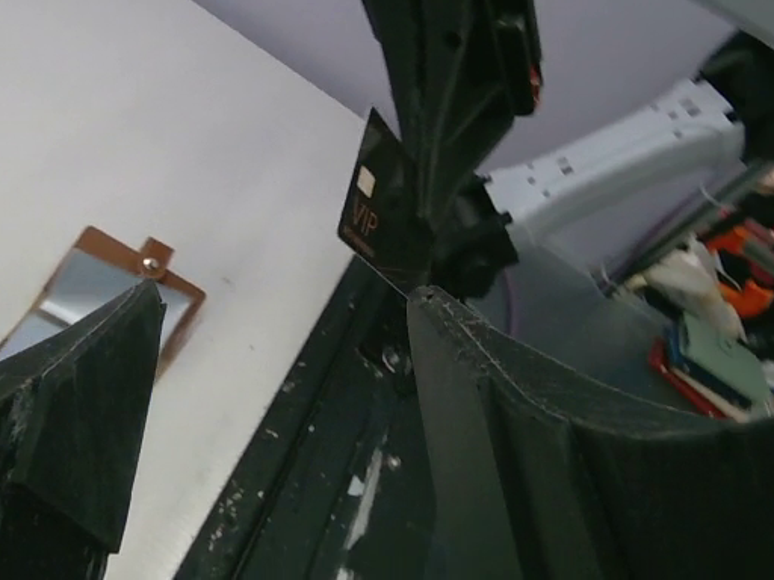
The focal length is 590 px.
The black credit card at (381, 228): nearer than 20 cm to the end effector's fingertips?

yes

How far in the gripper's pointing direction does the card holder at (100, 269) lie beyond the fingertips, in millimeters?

161 mm

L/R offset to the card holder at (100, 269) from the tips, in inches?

5.7 in to the left

